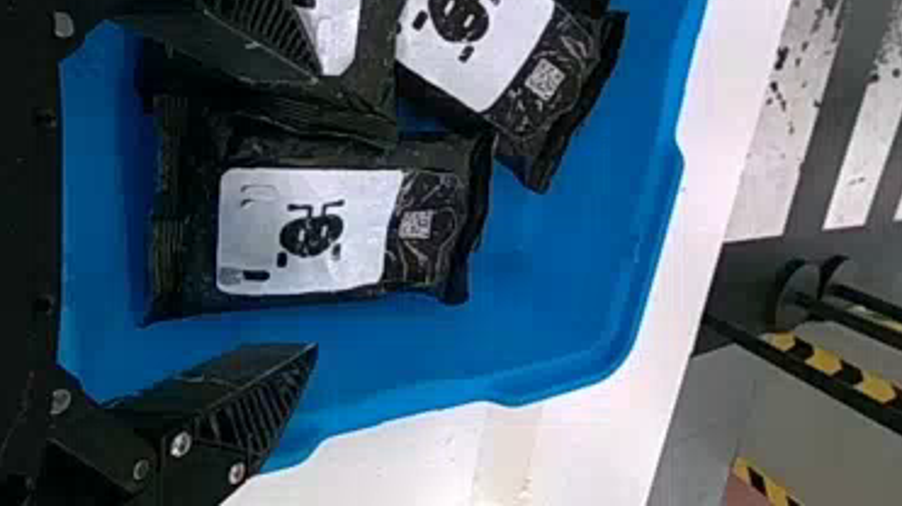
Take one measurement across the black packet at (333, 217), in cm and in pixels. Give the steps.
Actual size ≈ 12.5 cm
Edges: (154, 209), (482, 224)
Size in the image = √((482 - 154)² + (224 - 209)²) = 328 px
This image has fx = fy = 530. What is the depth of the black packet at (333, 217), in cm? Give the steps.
Depth = focal length × actual size / size in the image = 530 × 12.5 / 328 = 20.2 cm
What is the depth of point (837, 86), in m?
1.943
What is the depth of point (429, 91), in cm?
21.1
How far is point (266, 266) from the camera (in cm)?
19.8
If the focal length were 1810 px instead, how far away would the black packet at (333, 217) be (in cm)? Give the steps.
Depth = focal length × actual size / size in the image = 1810 × 12.5 / 328 = 69.0 cm
